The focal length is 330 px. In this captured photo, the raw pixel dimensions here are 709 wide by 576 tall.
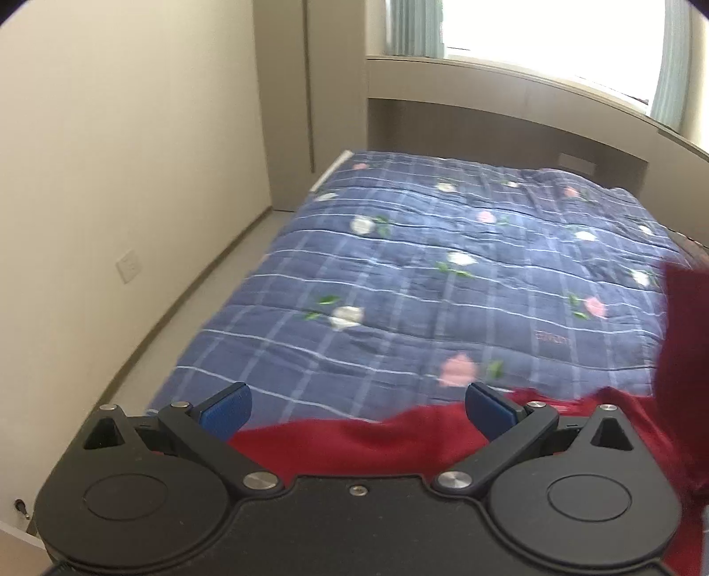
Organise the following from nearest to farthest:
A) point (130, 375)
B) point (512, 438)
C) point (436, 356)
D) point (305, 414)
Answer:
point (512, 438), point (305, 414), point (436, 356), point (130, 375)

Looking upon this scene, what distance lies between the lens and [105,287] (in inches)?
34.39

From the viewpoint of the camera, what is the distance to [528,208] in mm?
730

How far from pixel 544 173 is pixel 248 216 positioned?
1401mm

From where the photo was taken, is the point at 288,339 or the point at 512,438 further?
the point at 288,339

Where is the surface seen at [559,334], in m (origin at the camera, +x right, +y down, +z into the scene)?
(0.299, 0.042, 0.430)

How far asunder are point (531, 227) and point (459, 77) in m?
0.924

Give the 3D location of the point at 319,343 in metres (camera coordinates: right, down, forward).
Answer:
(-0.050, 0.047, 0.421)

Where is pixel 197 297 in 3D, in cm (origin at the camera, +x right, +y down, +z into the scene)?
(-70.6, -4.1, 133.7)

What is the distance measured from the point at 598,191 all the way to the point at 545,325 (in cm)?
66.3

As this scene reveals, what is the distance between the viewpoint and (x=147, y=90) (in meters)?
0.784

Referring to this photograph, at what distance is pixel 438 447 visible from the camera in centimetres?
29.1

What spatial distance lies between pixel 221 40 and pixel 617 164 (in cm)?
209.7

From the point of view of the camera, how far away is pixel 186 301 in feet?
4.285

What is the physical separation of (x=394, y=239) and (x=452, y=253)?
0.360 ft

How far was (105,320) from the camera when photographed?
2.926 ft

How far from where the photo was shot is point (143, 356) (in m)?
1.085

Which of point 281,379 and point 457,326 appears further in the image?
point 457,326

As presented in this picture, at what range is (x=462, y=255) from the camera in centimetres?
56.7

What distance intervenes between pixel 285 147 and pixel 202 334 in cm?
143.0

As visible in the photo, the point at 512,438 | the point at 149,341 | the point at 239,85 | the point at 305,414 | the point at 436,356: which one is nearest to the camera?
the point at 512,438

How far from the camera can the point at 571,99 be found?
100.1cm

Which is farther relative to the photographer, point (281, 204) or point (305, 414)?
point (281, 204)
